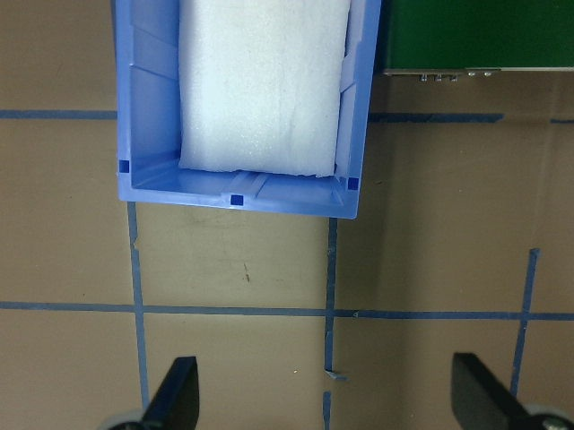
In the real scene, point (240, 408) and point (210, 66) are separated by 0.428 meters, point to point.
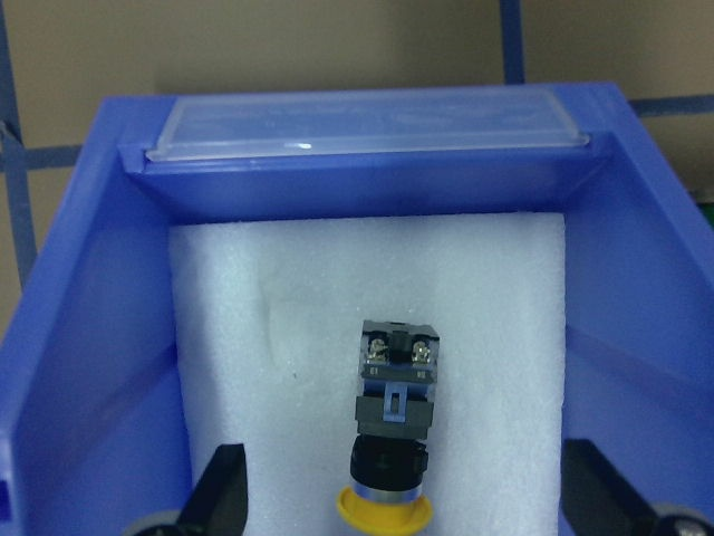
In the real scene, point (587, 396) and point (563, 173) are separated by 0.095 meters, point to point.
